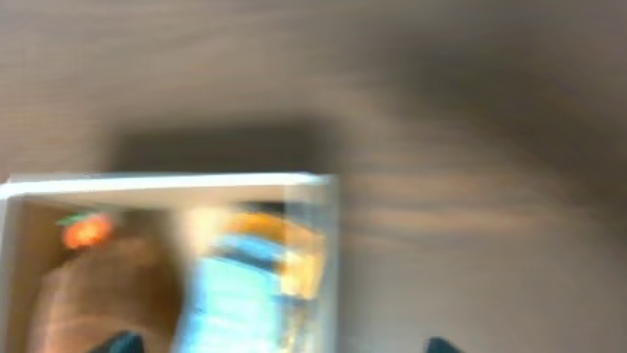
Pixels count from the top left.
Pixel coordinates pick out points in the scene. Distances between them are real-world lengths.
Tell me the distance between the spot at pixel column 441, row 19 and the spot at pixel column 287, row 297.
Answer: 23.2 centimeters
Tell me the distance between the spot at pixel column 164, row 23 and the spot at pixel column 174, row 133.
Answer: 9.5 centimeters
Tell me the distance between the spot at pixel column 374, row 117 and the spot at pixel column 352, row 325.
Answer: 14.8 centimeters
